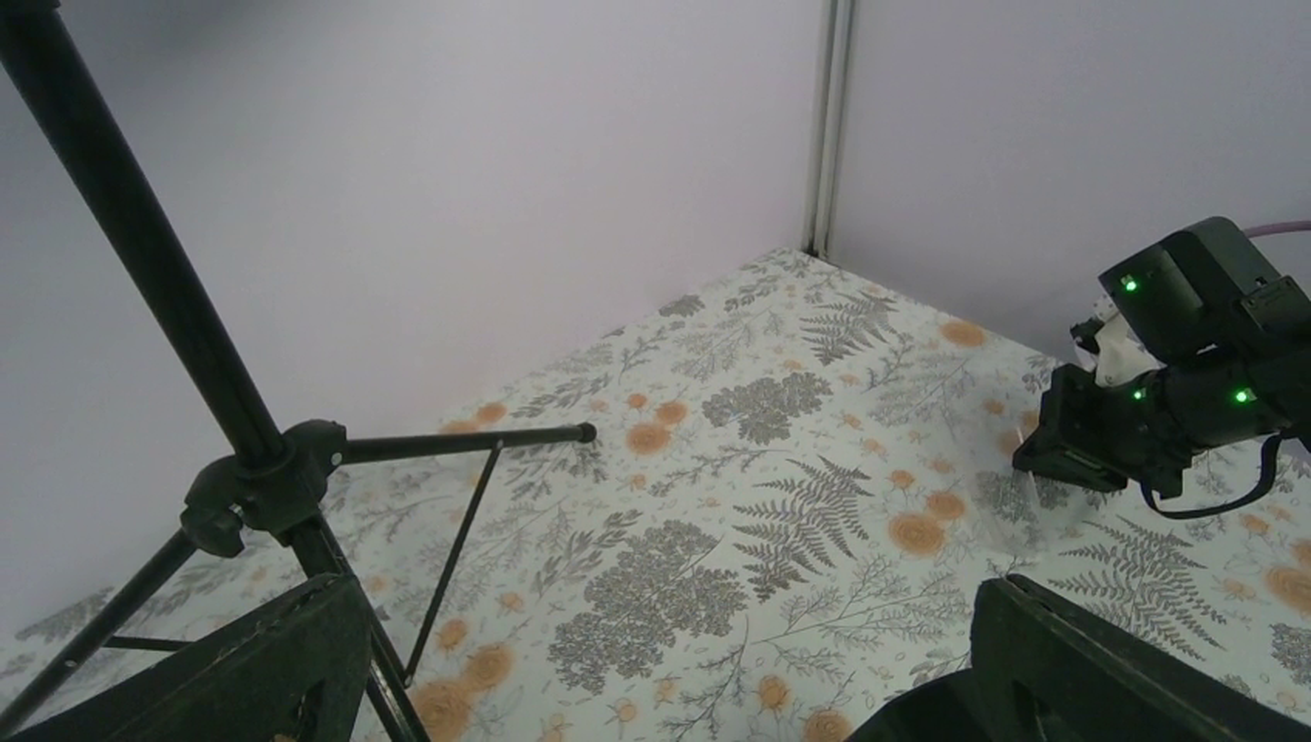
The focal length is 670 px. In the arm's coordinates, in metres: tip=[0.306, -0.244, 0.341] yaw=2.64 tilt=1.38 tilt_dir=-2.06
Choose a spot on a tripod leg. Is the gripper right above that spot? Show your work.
Tripod leg: pixel (93, 637)
Spot straight below the gripper: below the image
Error right in the image: about -0.308 m
Error up in the image: about 0.136 m
Image right, in the arm's axes = (cos(yaw), sin(yaw)) = (cos(2.64), sin(2.64)) = (-0.877, 0.481)
Image up, in the arm's axes = (-sin(yaw), cos(yaw)) = (-0.481, -0.877)
Move = error right * image right + error up * image up = -0.308 * (-0.877, 0.481) + 0.136 * (-0.481, -0.877) = (0.205, -0.267) m
New position = tip + move = (0.306, -0.244) + (0.205, -0.267) = (0.511, -0.511) m
Distance to move = sqrt(0.205^2 + (-0.267)^2) = 0.337 m
Lined up (within 0.02 m)? 0.337 >= 0.02, so no
